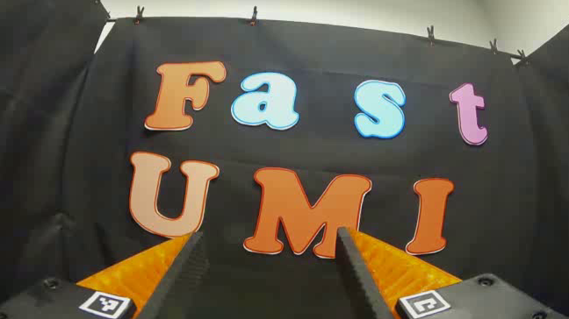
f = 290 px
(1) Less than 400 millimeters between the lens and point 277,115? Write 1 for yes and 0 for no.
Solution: 0
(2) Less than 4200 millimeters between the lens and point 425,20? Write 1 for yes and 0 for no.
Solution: 1
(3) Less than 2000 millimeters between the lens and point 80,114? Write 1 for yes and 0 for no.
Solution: 1
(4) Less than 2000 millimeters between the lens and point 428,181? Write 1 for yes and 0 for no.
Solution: 1
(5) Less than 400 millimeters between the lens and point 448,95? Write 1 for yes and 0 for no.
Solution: 0
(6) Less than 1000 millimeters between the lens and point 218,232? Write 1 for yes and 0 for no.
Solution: 1
